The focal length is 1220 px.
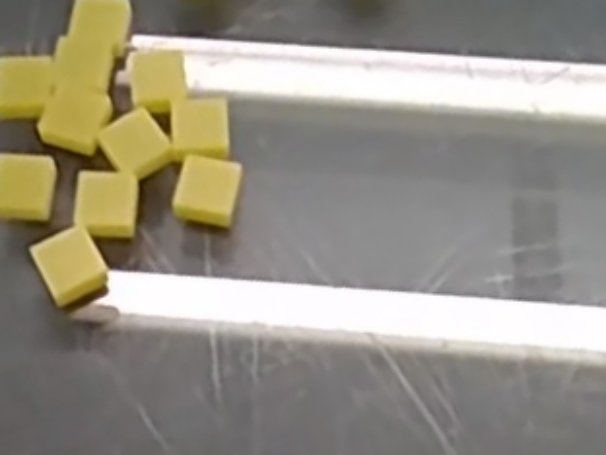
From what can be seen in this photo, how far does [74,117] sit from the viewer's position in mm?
219

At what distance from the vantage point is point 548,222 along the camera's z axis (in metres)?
1.061

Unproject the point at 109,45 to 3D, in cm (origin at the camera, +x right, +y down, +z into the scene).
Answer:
(-3.6, -3.4, 22.6)

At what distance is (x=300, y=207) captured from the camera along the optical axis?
106.3 centimetres

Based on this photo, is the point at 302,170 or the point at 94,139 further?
the point at 302,170

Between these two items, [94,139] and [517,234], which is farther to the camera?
[517,234]

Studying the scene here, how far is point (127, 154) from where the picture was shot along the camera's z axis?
21.6 centimetres

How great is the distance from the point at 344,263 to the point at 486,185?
0.139 m

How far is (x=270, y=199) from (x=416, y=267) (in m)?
0.142

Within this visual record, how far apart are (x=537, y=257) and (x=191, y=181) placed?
34.77 inches

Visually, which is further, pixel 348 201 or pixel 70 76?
pixel 348 201

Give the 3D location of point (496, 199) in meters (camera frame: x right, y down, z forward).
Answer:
(0.165, -0.024, 1.061)

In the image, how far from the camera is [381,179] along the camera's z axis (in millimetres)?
1061

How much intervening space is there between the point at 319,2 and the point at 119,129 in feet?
3.709

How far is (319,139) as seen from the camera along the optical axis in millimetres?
1052

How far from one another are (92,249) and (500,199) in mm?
874

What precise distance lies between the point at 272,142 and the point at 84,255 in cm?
84.8

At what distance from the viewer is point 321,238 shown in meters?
1.072

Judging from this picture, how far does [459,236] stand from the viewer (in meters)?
1.074

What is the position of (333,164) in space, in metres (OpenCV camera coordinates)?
(0.026, -0.055, 1.057)

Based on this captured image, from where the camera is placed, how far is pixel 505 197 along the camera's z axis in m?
1.058
